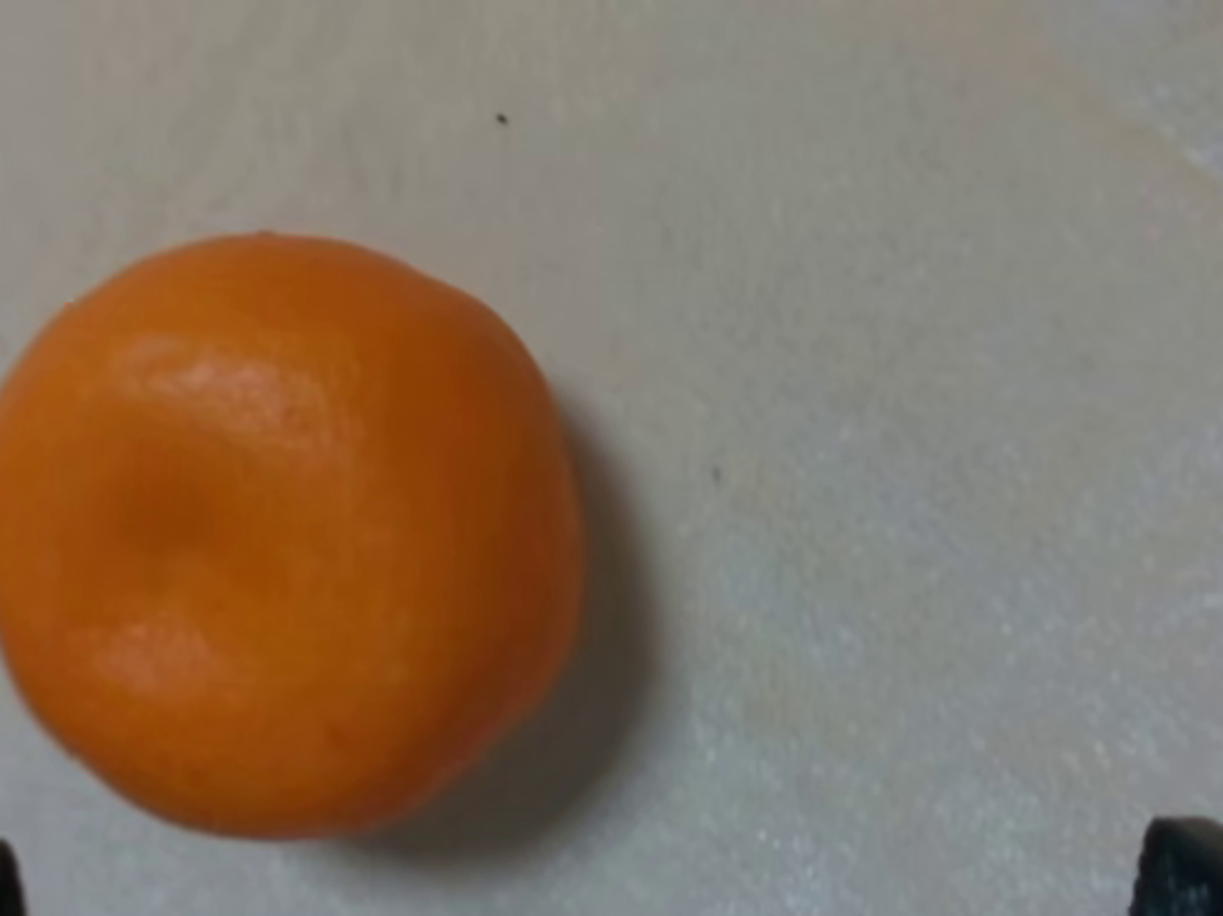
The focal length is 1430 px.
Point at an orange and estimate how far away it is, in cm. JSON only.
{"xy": [272, 506], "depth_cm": 15.7}
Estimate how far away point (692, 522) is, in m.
0.208
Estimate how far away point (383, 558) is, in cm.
15.7
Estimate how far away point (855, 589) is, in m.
0.206
